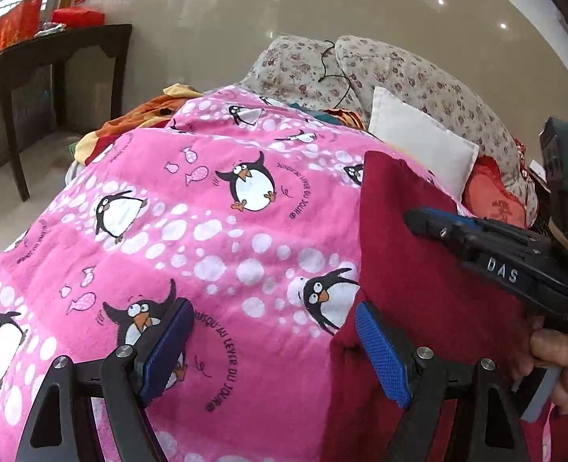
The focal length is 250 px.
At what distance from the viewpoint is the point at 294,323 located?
139 millimetres

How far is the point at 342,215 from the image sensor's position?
17.7 centimetres

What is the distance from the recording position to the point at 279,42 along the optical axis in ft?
2.130

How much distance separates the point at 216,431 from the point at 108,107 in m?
1.790

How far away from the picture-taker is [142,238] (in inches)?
6.07

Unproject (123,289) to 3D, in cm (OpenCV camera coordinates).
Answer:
(-8.7, 3.1, 11.0)

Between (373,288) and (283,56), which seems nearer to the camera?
(373,288)

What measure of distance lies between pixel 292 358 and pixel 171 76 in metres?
1.415

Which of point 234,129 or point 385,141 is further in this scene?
point 385,141

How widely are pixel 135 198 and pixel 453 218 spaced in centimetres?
25.1

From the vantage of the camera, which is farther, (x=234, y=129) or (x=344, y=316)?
(x=234, y=129)

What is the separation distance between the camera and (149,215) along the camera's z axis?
0.172 meters

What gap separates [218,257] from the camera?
153 millimetres

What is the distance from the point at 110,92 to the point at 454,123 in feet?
5.957

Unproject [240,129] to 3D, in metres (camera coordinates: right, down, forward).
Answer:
(-0.060, -0.144, 0.321)

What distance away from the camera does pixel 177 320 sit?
0.299 feet

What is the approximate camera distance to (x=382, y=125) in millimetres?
622
